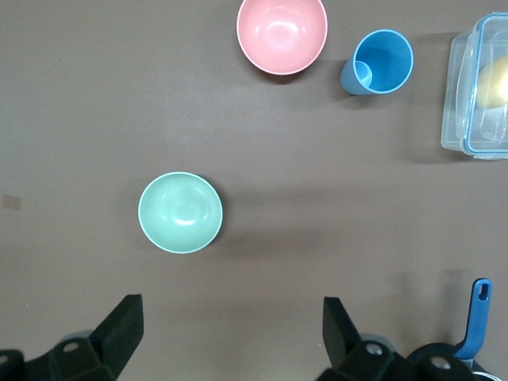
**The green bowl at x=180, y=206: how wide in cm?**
Approx. 13.6 cm

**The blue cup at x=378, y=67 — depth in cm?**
Approx. 49.0 cm

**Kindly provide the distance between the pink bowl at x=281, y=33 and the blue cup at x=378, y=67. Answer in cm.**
Approx. 16.5 cm

